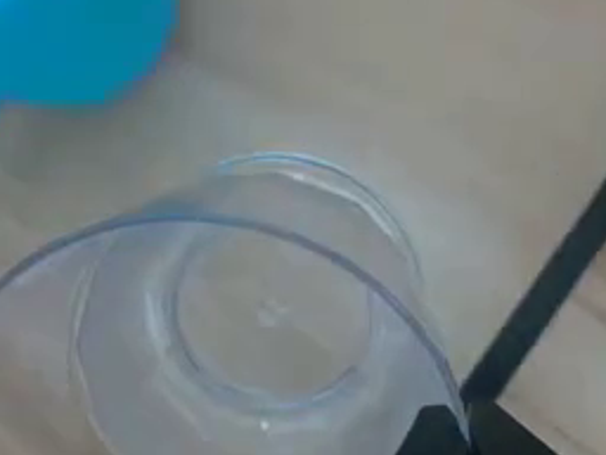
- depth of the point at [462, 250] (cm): 27
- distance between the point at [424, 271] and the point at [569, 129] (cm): 7
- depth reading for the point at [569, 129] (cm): 27
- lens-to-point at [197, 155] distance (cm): 29
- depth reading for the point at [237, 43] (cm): 29
